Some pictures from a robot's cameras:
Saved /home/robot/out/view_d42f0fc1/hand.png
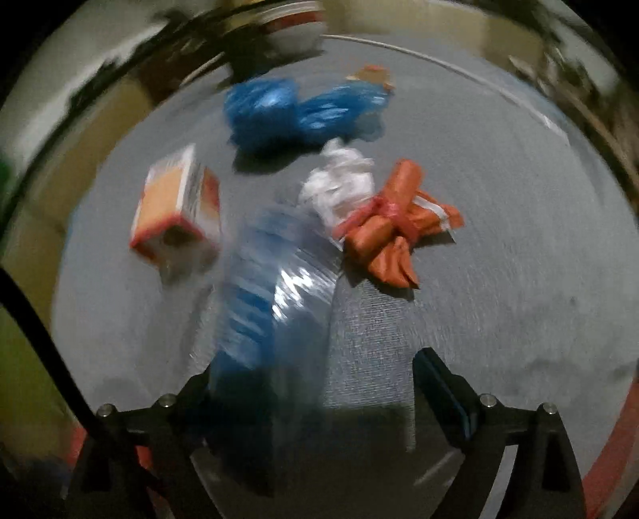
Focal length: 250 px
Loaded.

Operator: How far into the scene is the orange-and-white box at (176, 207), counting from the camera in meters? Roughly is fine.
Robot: 0.12 metres.
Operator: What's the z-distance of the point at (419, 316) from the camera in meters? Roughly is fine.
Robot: 0.12 metres.
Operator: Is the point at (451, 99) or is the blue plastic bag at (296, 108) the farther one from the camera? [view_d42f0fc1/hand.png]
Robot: The point at (451, 99).
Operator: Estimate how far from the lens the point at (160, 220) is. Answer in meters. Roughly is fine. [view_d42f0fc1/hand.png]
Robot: 0.12 metres.
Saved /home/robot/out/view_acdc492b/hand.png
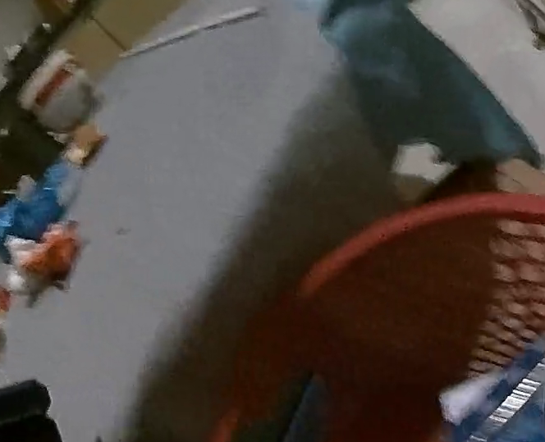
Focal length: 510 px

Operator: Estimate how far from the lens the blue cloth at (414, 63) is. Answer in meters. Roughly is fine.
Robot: 0.35 metres.
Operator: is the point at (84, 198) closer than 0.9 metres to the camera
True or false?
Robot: True.
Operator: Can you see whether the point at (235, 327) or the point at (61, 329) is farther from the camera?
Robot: The point at (61, 329).
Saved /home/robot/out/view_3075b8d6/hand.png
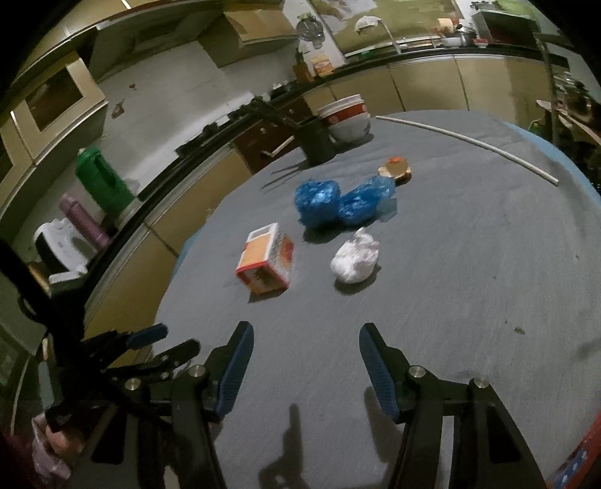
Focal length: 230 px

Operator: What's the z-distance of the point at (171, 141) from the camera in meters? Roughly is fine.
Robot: 1.02 metres.
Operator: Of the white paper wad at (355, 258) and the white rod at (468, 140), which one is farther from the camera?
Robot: The white rod.
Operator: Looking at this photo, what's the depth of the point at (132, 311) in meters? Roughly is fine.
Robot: 0.54 metres.
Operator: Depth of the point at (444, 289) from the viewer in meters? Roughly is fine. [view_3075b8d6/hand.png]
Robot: 0.18 metres.
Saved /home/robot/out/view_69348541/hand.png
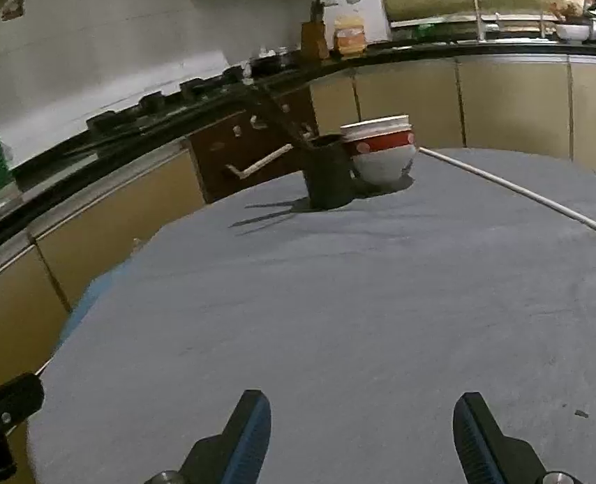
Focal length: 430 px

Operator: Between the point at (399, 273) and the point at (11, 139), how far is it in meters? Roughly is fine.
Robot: 1.19 metres.
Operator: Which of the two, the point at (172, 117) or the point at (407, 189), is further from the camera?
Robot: The point at (172, 117).
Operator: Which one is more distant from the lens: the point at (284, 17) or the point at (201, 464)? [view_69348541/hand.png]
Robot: The point at (284, 17).
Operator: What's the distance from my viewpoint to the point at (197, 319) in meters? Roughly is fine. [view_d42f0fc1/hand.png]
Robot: 0.14 metres.
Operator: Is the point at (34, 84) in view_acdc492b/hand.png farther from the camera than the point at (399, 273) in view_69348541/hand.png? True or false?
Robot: True.
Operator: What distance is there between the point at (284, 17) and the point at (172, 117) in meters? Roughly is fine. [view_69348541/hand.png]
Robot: 1.56 metres.
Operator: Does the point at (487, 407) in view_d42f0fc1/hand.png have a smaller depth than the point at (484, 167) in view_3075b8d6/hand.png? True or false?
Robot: True.
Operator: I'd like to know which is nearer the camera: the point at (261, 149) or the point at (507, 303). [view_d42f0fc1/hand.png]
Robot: The point at (507, 303).
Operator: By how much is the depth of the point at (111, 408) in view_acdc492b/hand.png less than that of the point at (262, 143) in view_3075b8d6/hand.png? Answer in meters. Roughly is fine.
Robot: 0.61 metres.
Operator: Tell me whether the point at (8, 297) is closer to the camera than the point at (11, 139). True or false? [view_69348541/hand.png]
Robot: True.
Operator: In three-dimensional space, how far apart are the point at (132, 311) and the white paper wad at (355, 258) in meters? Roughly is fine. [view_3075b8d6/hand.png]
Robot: 0.66 metres.
